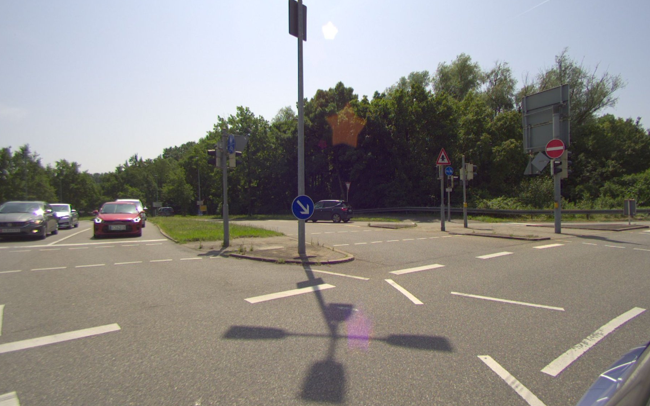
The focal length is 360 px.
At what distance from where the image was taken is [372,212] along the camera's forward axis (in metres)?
33.4

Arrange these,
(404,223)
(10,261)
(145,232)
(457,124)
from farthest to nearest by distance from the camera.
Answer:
(457,124)
(404,223)
(145,232)
(10,261)

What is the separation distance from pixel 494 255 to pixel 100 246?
11541 mm

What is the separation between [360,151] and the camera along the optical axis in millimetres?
32374

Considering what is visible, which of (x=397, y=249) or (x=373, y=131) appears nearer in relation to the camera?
(x=397, y=249)

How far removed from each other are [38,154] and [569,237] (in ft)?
291

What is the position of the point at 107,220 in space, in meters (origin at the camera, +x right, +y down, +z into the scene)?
(-8.50, 0.67, 14.02)

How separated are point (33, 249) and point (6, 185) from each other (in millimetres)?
62457

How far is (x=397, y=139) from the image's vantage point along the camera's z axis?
102ft

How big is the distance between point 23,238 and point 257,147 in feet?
72.0

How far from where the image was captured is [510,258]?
27.6 feet

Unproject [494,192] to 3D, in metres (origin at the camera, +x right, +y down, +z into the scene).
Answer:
(15.13, -0.94, 31.89)

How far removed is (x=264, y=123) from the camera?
1370 inches

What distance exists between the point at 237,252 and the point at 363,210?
25.7 m

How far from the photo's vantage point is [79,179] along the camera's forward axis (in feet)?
262

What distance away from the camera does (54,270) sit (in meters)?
7.15

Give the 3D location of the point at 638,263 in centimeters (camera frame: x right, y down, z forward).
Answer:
(703, 130, 802)

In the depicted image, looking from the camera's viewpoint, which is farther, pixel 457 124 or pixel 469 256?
pixel 457 124

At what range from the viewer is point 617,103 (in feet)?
134

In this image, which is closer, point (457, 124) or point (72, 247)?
point (72, 247)

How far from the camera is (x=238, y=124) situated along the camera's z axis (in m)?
37.4

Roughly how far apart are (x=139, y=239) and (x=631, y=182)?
42.4 meters

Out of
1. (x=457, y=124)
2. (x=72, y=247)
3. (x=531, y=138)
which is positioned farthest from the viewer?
(x=457, y=124)
